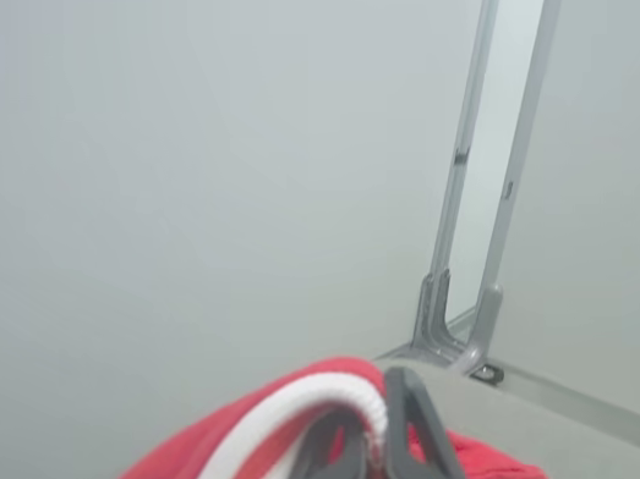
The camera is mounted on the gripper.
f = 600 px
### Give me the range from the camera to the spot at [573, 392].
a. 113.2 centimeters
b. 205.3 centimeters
a

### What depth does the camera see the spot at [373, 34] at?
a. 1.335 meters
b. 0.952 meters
b

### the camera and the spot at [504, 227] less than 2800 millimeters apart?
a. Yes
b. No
a

